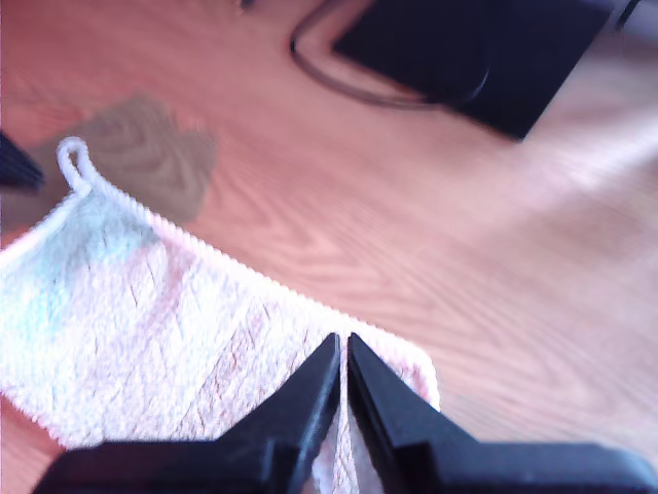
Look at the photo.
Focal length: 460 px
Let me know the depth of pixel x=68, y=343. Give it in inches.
11.4 inches
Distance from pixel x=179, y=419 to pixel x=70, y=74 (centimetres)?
32.3 centimetres
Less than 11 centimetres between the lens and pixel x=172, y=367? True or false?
False
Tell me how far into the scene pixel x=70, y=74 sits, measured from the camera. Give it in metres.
0.411 metres
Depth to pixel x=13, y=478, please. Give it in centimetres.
25.2 centimetres
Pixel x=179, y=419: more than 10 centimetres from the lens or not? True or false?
True
